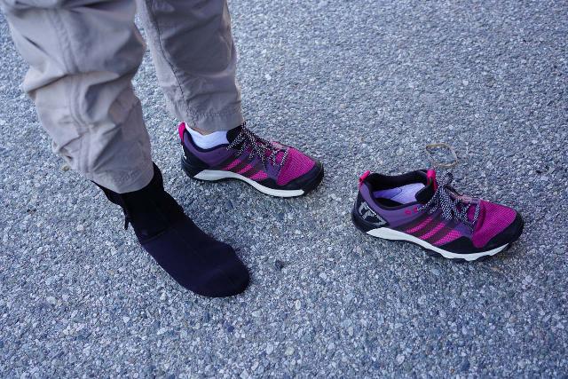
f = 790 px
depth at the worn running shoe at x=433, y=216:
1.21m
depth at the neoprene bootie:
1.24m
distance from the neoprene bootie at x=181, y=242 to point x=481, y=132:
0.59m
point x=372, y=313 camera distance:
1.19m
